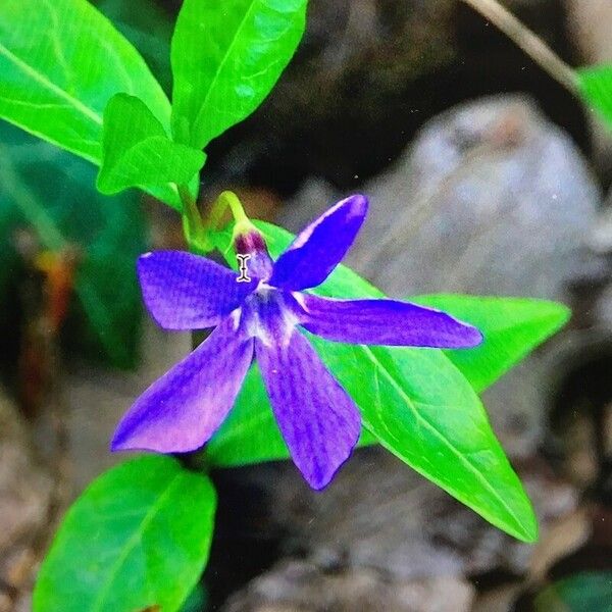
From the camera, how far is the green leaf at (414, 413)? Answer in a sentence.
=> The green leaf at (414, 413) is at a depth of 13.9 centimetres.
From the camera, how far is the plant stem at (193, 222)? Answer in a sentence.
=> The plant stem at (193, 222) is at a depth of 13.6 centimetres.
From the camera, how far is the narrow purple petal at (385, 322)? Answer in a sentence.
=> The narrow purple petal at (385, 322) is at a depth of 12.6 centimetres.
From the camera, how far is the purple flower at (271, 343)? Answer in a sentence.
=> The purple flower at (271, 343) is at a depth of 13.1 centimetres.
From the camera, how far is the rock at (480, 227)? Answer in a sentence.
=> The rock at (480, 227) is at a depth of 14.8 centimetres.
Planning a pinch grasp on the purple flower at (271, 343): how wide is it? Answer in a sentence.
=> The purple flower at (271, 343) is roughly 3.8 centimetres across.
